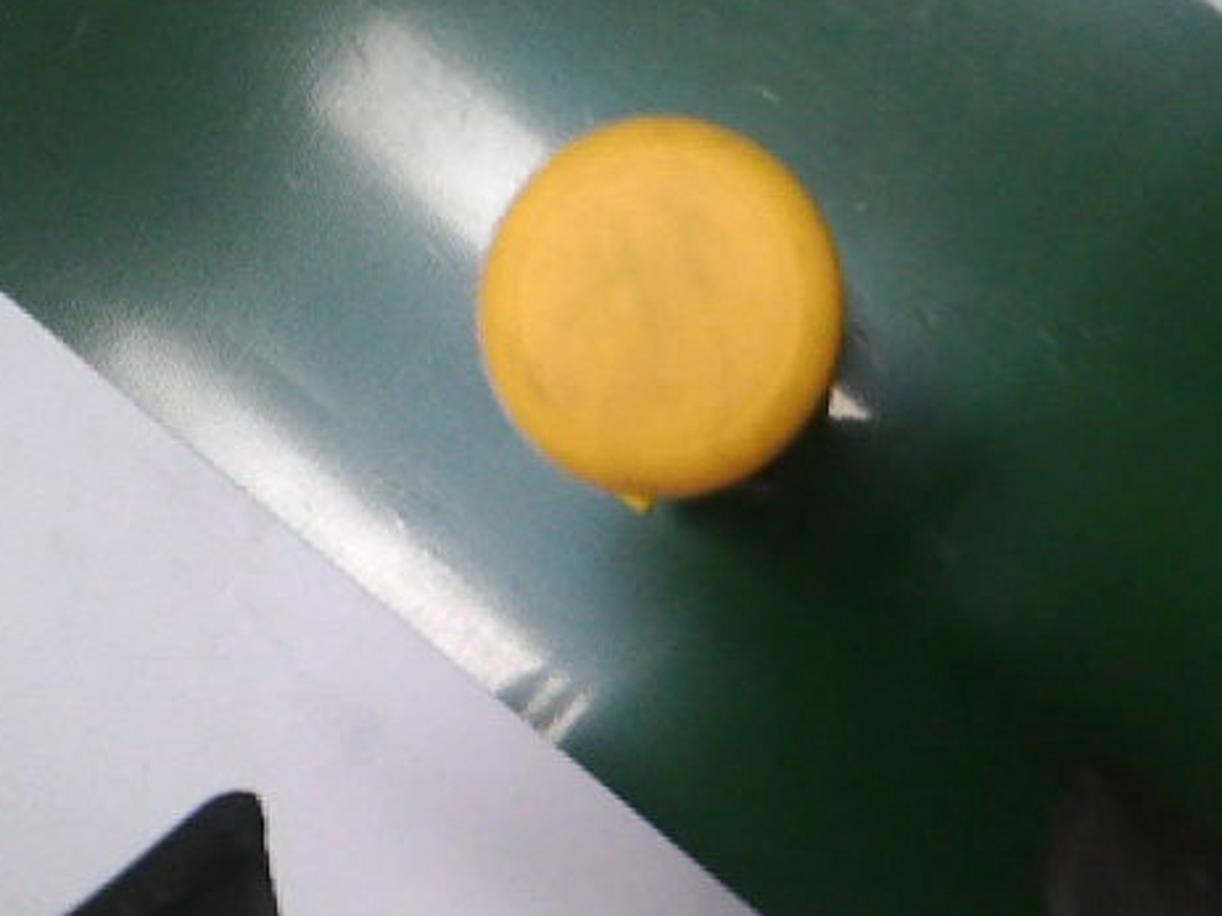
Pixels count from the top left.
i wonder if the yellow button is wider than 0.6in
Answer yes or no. yes
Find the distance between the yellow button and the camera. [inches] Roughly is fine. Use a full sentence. In camera coordinates, the yellow button has a depth of 4in.
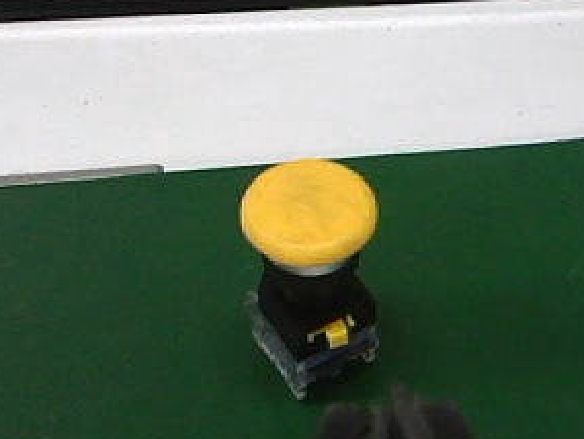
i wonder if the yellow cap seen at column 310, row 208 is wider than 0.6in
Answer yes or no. yes
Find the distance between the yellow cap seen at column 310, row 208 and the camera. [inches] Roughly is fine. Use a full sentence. In camera coordinates, the yellow cap seen at column 310, row 208 has a depth of 11in.
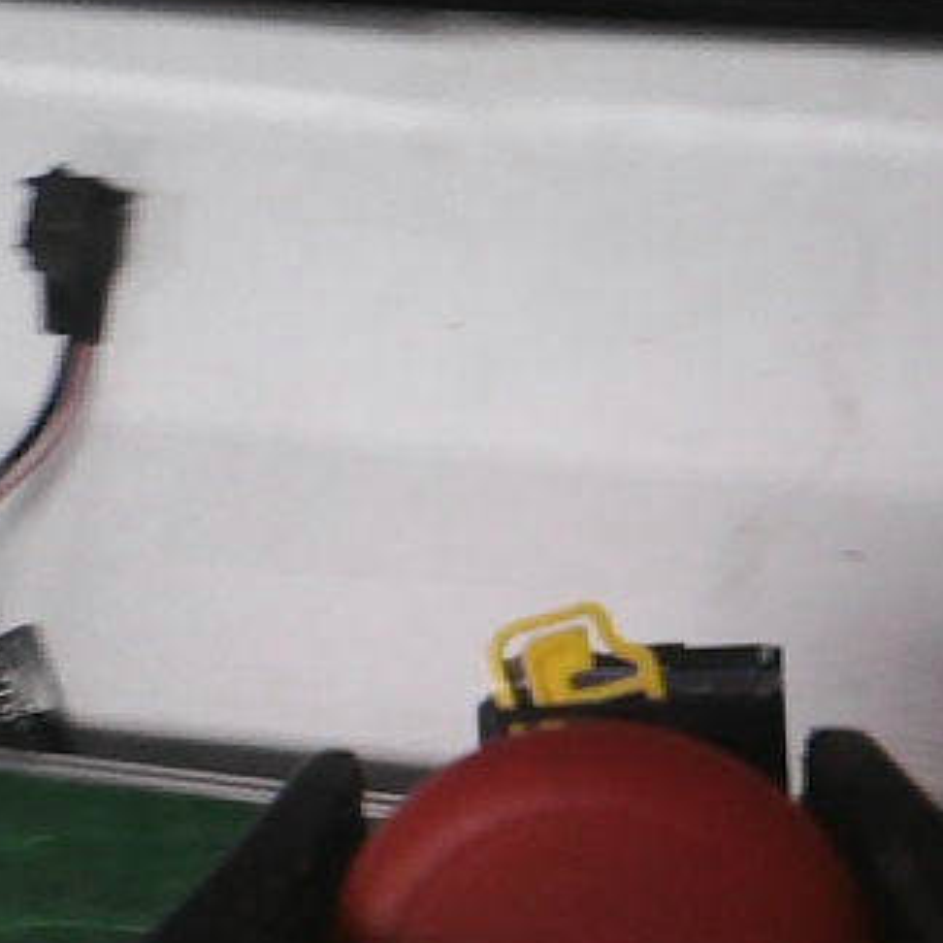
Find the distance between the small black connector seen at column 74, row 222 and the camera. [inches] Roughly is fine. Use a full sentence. In camera coordinates, the small black connector seen at column 74, row 222 has a depth of 14in.
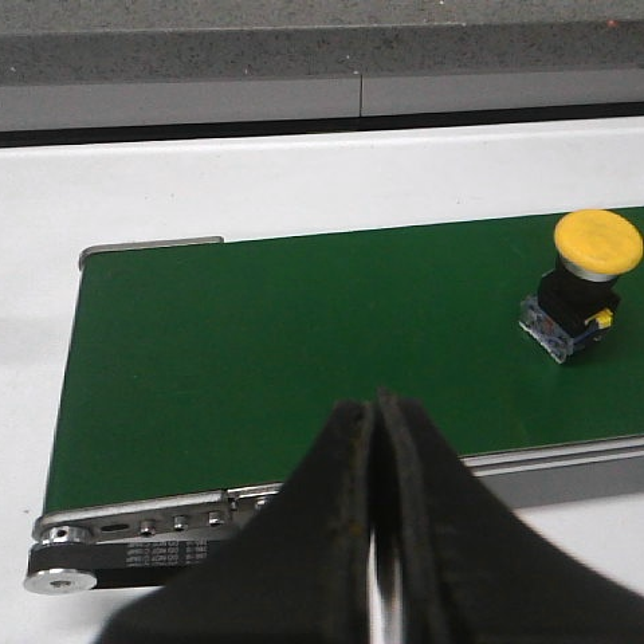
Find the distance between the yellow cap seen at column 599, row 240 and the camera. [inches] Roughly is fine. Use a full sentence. In camera coordinates, the yellow cap seen at column 599, row 240 has a depth of 11in.
